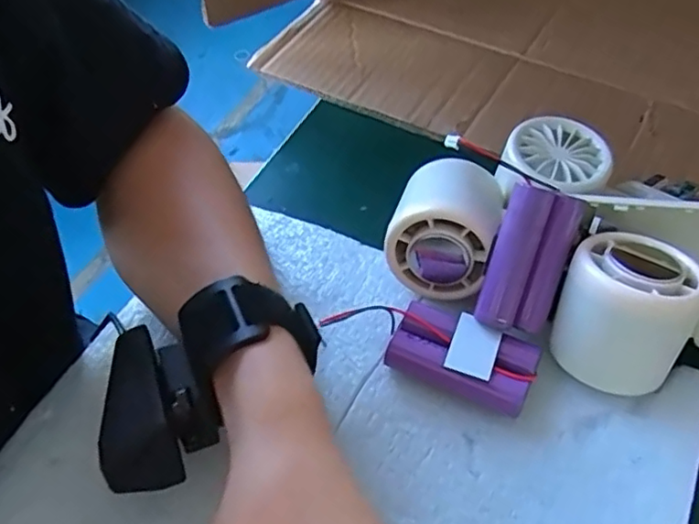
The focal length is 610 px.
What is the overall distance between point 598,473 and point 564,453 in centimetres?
1.5

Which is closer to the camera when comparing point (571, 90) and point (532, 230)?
point (532, 230)

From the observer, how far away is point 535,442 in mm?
272

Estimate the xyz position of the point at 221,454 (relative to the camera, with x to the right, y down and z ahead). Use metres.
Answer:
(-0.055, 0.083, 0.263)

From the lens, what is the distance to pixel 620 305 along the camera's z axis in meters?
0.25

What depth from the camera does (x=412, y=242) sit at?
0.30 m

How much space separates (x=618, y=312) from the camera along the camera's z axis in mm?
253

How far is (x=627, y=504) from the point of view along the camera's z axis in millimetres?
252

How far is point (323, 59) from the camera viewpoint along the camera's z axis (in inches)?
18.00

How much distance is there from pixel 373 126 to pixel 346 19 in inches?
4.60

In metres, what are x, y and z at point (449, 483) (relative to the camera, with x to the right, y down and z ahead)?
(0.043, 0.095, 0.264)

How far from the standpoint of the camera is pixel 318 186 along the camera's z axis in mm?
385

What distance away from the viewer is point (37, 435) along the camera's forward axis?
28.6cm

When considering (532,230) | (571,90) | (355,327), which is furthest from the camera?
(571,90)

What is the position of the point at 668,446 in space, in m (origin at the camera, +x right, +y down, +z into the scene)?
(0.138, 0.080, 0.264)

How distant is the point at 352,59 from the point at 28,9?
0.861ft

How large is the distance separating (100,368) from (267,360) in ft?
0.41

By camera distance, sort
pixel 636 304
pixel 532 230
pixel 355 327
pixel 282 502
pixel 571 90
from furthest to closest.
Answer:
pixel 571 90 → pixel 355 327 → pixel 532 230 → pixel 636 304 → pixel 282 502

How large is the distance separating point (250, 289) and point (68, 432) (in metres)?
0.12

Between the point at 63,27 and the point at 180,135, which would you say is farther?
the point at 180,135

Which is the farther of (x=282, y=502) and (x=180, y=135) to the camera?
(x=180, y=135)

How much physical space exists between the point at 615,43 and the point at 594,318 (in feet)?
1.41

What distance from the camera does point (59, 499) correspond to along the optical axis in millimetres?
265
